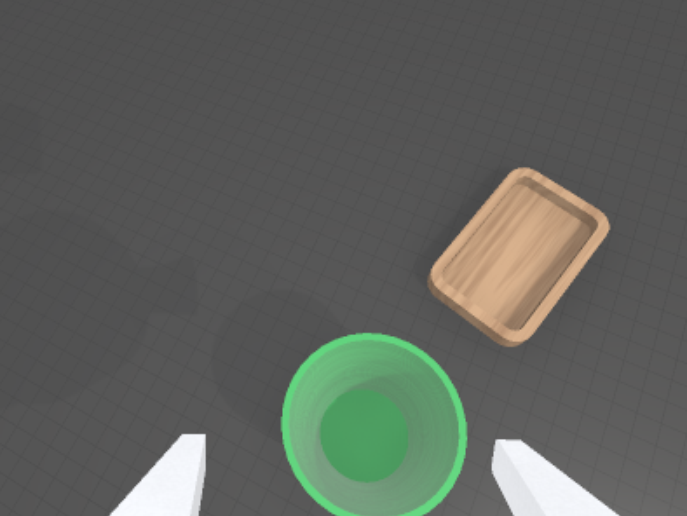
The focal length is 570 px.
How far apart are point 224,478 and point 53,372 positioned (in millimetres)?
120

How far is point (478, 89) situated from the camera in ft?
1.290

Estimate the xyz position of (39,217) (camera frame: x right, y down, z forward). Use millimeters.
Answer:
(-204, -27, 355)

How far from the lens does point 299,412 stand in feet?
0.850

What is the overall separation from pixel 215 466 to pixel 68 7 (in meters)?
0.364

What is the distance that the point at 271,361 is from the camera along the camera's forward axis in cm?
32.7

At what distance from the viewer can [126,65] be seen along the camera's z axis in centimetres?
39.9

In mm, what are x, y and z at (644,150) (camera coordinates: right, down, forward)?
(185, -68, 378)

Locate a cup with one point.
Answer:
(374, 429)

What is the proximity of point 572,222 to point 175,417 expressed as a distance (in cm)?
25.9

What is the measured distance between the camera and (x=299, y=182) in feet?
1.204

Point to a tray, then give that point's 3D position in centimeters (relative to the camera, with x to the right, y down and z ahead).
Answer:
(516, 257), at (9.9, -0.1, 34.9)

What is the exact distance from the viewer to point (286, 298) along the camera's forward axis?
1.116 feet

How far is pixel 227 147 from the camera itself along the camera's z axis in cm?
37.5

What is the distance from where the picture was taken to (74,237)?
350mm
